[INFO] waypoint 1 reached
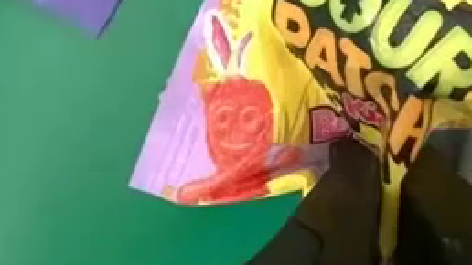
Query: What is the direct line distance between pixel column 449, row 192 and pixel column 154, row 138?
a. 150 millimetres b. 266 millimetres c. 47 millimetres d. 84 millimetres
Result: d. 84 millimetres
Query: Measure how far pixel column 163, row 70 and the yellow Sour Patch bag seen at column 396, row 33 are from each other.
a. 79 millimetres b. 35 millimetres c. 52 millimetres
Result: a. 79 millimetres
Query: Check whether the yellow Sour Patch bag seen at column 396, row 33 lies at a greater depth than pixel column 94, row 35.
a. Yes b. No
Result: b. No
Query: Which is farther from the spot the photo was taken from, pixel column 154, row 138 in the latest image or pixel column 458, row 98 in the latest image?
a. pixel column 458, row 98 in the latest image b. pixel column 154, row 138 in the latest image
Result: b. pixel column 154, row 138 in the latest image
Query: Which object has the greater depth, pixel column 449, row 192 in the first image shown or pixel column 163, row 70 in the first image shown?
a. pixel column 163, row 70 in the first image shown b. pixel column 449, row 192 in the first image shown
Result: a. pixel column 163, row 70 in the first image shown
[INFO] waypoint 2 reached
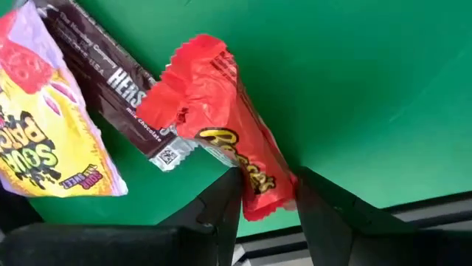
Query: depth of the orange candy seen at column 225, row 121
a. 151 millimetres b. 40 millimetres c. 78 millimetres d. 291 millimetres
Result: c. 78 millimetres
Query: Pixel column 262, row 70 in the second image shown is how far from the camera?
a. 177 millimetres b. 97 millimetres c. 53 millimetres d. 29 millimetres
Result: b. 97 millimetres
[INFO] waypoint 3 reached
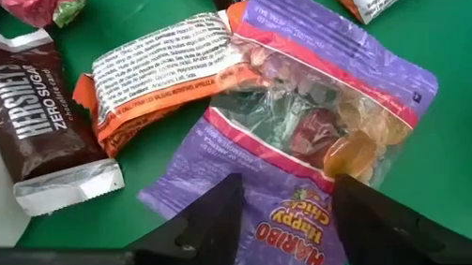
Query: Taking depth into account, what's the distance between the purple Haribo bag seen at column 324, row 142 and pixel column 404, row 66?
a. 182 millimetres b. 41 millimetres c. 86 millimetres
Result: b. 41 millimetres
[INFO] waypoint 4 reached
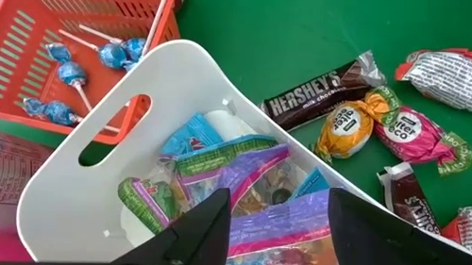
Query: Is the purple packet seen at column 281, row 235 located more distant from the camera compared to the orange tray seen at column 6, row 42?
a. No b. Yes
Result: a. No
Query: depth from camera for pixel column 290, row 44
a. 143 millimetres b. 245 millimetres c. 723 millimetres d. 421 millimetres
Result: b. 245 millimetres
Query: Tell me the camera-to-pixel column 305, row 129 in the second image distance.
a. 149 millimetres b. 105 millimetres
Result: b. 105 millimetres
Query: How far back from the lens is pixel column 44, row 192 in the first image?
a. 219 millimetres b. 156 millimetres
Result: b. 156 millimetres
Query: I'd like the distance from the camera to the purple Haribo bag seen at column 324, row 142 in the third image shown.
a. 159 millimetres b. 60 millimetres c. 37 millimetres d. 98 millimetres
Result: d. 98 millimetres
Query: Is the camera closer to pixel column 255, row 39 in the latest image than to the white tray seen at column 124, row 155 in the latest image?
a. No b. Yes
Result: a. No
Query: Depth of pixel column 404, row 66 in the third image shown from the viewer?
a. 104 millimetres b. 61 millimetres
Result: a. 104 millimetres
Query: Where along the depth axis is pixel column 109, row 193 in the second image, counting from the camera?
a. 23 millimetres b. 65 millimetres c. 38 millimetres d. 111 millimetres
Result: d. 111 millimetres
